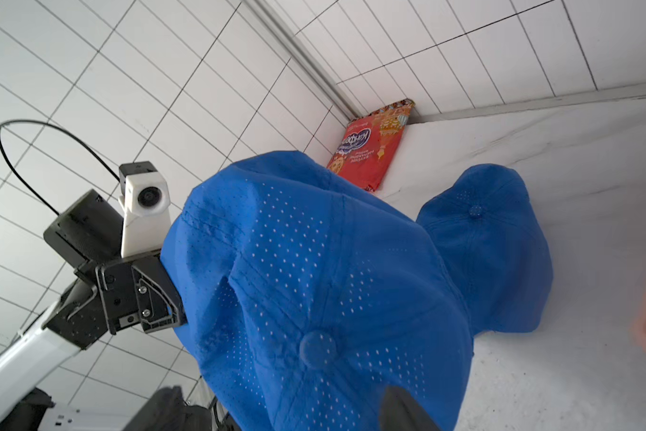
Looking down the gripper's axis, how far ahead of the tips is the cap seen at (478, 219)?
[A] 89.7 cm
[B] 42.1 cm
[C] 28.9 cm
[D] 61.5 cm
C
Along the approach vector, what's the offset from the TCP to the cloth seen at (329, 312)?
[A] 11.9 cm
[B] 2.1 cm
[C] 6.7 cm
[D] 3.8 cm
D
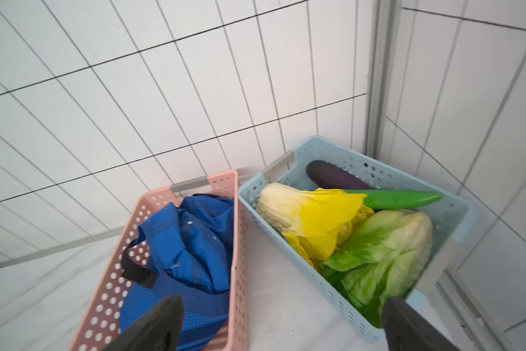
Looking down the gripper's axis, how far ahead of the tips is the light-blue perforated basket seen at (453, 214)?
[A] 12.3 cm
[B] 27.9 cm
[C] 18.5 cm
C
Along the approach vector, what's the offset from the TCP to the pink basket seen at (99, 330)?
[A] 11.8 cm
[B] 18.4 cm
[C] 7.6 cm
A
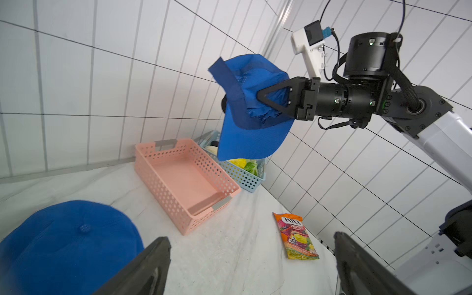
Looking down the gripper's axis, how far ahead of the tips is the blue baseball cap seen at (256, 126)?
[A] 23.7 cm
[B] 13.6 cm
A
